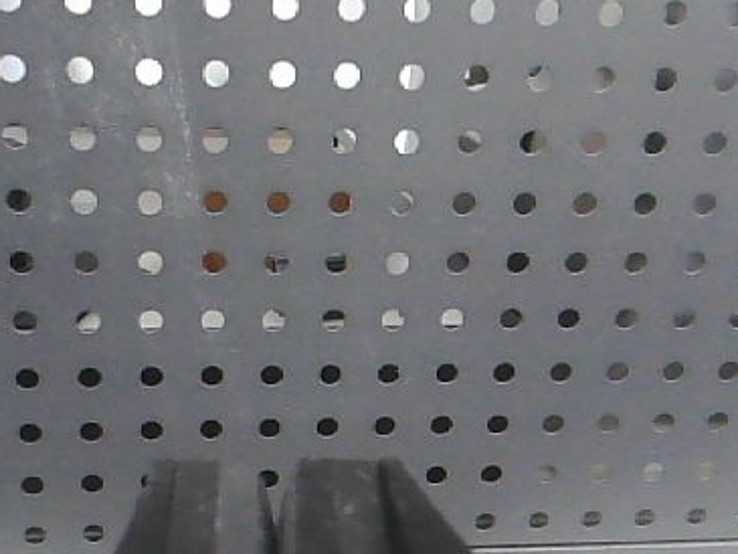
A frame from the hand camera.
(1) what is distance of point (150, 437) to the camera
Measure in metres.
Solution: 0.241
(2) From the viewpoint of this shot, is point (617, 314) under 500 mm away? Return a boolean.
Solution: true
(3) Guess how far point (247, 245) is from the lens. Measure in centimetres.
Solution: 24.2
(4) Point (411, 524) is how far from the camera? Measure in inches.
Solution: 3.7
